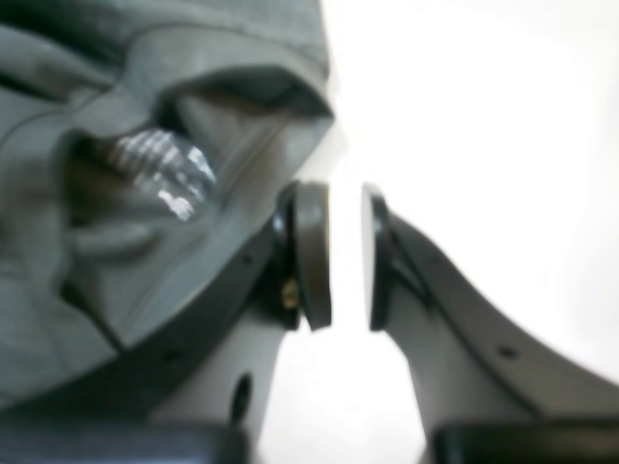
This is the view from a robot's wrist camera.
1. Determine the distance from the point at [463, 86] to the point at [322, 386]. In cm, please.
16.8 cm
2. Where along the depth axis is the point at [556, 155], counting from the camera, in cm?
17.8 cm
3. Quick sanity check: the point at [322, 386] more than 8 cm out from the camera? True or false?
true
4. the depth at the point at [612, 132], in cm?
17.9 cm
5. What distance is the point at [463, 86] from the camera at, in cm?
17.3 cm
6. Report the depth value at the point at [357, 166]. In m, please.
0.172 m
